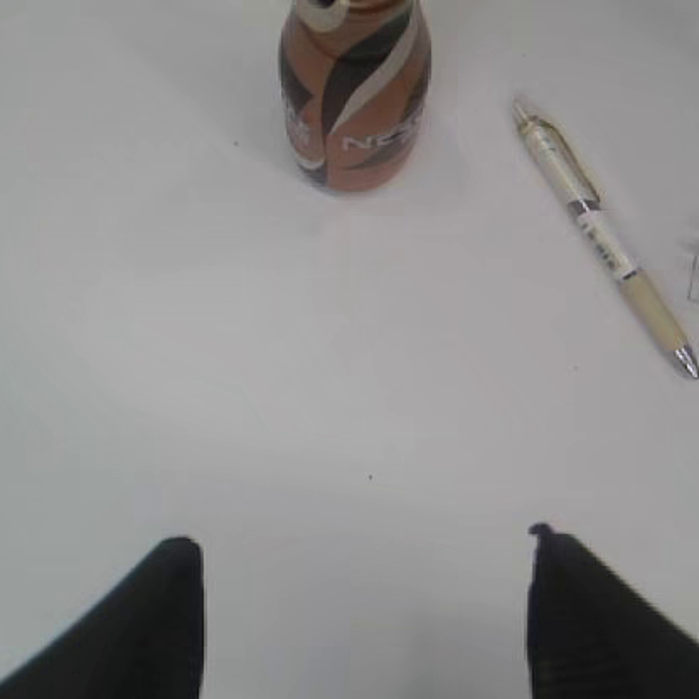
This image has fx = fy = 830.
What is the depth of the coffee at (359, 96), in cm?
30.8
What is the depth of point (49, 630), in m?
0.352
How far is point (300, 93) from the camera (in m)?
0.295
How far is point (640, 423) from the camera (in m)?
0.371
